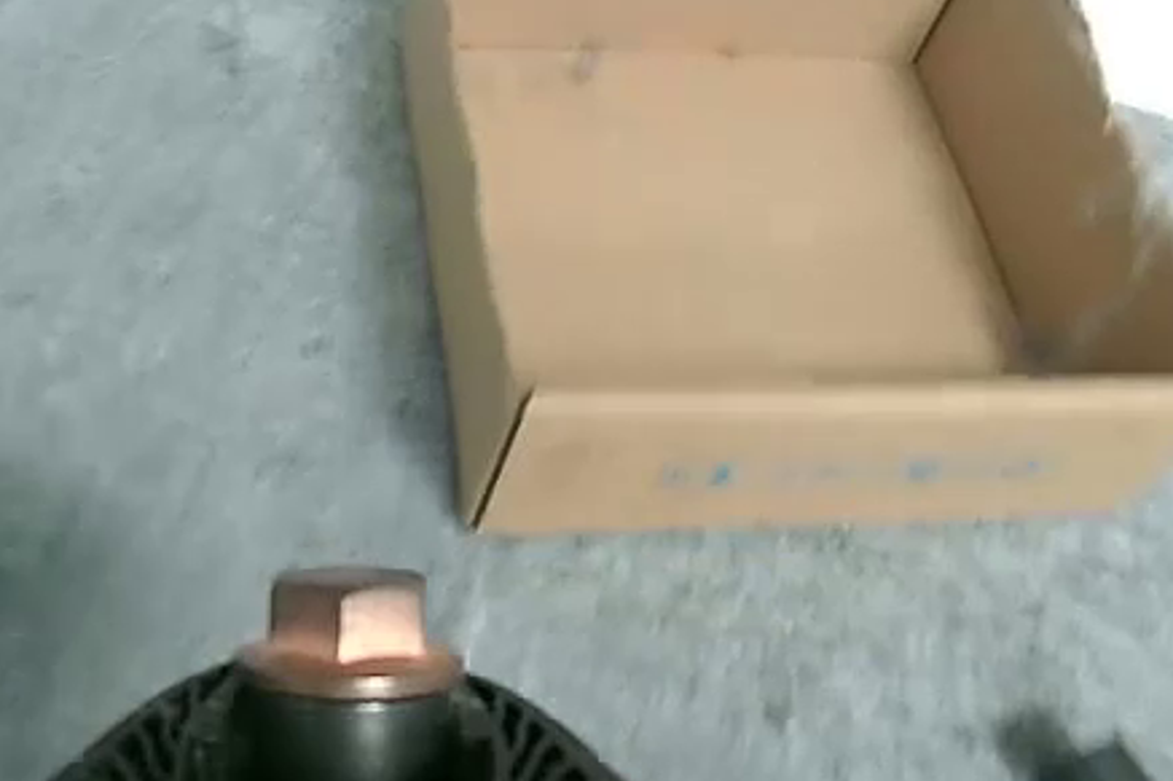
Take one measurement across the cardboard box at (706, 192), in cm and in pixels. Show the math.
Actual span ~ 16.4 cm
Edges: (426, 201), (1148, 178)
Span in pixels = sqrt((1148 - 426)**2 + (201 - 178)**2) = 722 px
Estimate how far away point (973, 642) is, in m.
0.27
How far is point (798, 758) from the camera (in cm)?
24.7
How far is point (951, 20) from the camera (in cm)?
33.5
